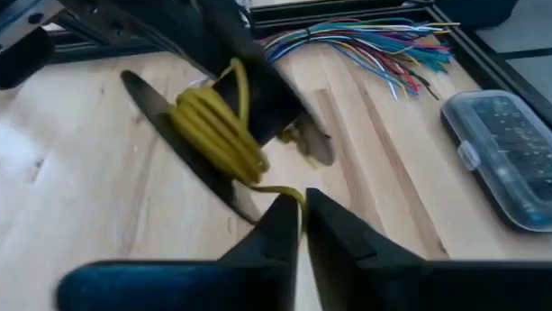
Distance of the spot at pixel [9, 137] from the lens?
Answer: 35.9 cm, roughly.
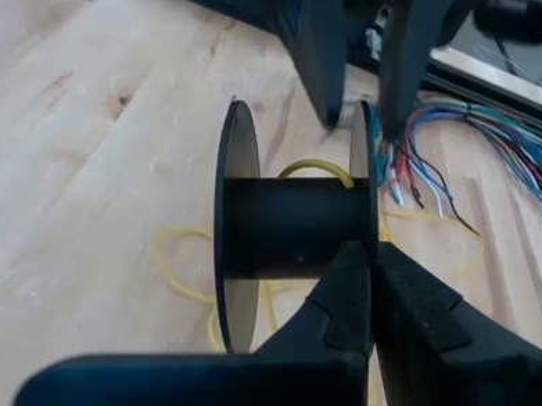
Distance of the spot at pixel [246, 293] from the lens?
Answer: 13.3 cm, roughly.
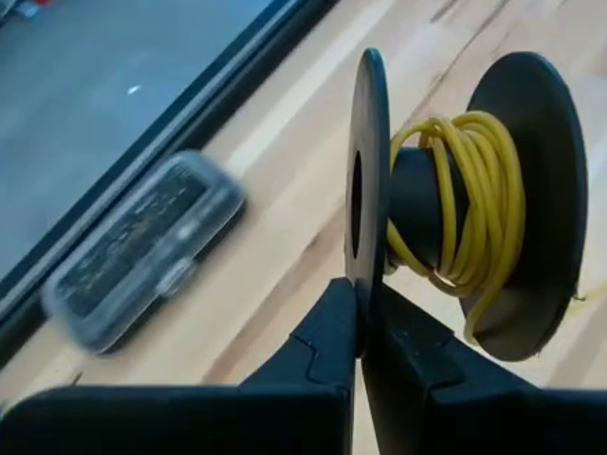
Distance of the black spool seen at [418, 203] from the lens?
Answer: 9.9 cm, roughly.
